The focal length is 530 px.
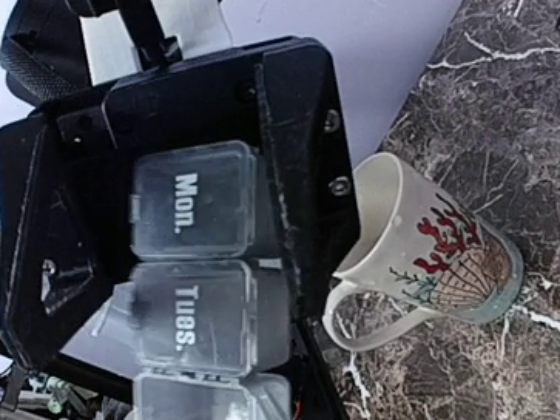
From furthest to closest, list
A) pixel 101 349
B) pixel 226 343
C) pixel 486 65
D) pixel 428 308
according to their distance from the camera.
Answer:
pixel 101 349, pixel 486 65, pixel 428 308, pixel 226 343

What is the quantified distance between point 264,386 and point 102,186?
3.60 inches

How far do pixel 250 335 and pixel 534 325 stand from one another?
0.300m

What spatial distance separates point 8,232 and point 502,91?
484mm

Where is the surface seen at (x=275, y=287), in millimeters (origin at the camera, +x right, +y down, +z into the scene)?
(-1, 18, 122)

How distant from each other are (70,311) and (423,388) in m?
0.358

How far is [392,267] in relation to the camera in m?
0.331

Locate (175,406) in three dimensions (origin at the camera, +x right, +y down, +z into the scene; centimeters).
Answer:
(-2.5, 4.7, 12.0)

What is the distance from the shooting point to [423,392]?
0.416 metres

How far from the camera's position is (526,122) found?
0.439 m

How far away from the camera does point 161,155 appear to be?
131mm

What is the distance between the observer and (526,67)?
0.466 metres

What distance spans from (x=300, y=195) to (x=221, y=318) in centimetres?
3.4

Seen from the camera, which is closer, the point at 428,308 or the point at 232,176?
the point at 232,176

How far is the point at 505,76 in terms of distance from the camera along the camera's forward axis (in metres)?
0.492

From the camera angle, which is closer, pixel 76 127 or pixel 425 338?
pixel 76 127

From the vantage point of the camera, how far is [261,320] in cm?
12.0

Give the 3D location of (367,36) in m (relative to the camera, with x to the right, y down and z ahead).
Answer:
(0.118, -0.232, 0.677)

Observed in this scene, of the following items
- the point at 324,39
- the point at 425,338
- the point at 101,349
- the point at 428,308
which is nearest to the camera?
the point at 428,308

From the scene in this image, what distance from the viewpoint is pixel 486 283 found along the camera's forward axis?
1.163ft

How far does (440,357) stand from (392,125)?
33.9cm

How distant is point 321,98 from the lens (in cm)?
13.2
